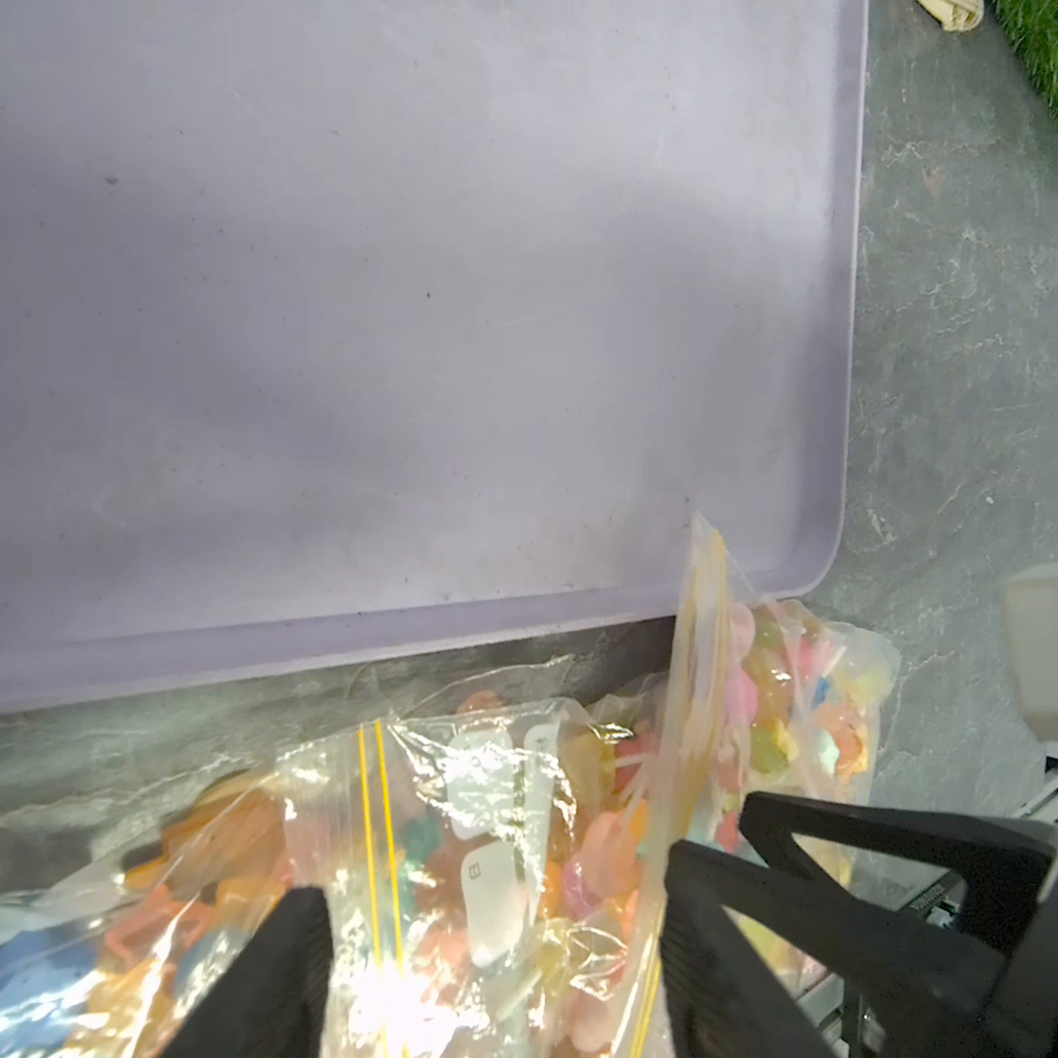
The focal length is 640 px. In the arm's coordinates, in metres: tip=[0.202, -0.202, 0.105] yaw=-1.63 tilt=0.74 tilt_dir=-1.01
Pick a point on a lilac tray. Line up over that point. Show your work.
Lilac tray: pixel (124, 345)
Spot straight below the gripper: (308, 777)
Error right in the image ≈ -0.031 m
Error up in the image ≈ 0.091 m
Image right, in the arm's axes = (cos(yaw), sin(yaw)) = (cos(-1.63), sin(-1.63)) = (-0.059, -0.998)
Image up, in the arm's axes = (-sin(yaw), cos(yaw)) = (0.998, -0.059)
Move = error right × image right + error up × image up = -0.031 × (-0.059, -0.998) + 0.091 × (0.998, -0.059) = (0.093, 0.026) m
Target = tip + move = (0.202, -0.202) + (0.093, 0.026) = (0.295, -0.176) m
Length of the move = √(0.093² + 0.026²) = 0.097 m
Lined up to begin with (within 0.02 m)? 0.097 ≥ 0.02, so no
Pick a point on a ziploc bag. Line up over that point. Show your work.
Ziploc bag: pixel (782, 681)
Spot straight below the gripper: (308, 777)
Error right in the image ≈ 0.197 m
Error up in the image ≈ -0.006 m, after correcting for the viewing angle (in raw pixels, the point is above the landing spot)
Image right, in the arm's axes = (cos(yaw), sin(yaw)) = (cos(-1.63), sin(-1.63)) = (-0.059, -0.998)
Image up, in the arm's axes = (-sin(yaw), cos(yaw)) = (0.998, -0.059)
Move = error right × image right + error up × image up = 0.197 × (-0.059, -0.998) + (-0.006) × (0.998, -0.059) = (-0.018, -0.196) m
Target = tip + move = (0.202, -0.202) + (-0.018, -0.196) = (0.184, -0.398) m
Length of the move = √((-0.018)² + (-0.196)²) = 0.197 m
Lined up to begin with (within 0.02 m)? 0.197 ≥ 0.02, so no
